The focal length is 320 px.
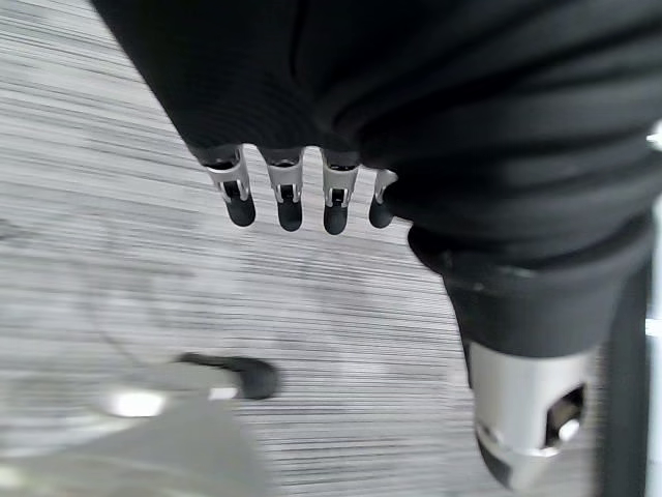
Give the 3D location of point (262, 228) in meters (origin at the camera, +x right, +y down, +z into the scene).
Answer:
(-0.135, -0.068, 0.571)

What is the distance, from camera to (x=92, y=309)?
0.488m

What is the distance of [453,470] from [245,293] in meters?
0.558

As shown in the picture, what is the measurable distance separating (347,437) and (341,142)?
2.052 ft

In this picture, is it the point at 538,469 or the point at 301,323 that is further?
the point at 301,323

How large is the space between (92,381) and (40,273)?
0.174 m

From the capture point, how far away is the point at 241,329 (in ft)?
1.813

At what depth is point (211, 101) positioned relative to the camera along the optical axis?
0.074 metres

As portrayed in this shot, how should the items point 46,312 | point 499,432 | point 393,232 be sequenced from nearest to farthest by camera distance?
point 499,432, point 46,312, point 393,232

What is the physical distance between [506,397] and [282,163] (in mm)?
130

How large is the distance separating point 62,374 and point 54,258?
0.170 meters

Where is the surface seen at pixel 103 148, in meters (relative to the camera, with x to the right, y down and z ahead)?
(-0.364, -0.184, 0.504)

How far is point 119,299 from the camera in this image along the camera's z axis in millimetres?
499

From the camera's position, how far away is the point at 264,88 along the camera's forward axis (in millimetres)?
66

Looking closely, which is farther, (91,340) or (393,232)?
(393,232)

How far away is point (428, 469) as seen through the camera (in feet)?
2.143

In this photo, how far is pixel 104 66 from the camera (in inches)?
20.14

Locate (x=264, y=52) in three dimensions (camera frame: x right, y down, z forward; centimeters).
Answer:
(-1.3, -3.8, 5.7)

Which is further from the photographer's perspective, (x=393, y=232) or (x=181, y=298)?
(x=393, y=232)

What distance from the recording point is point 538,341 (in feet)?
0.176

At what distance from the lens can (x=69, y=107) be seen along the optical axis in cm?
49.4

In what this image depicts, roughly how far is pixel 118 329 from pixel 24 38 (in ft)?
1.526

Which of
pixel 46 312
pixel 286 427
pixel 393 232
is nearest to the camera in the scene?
pixel 46 312
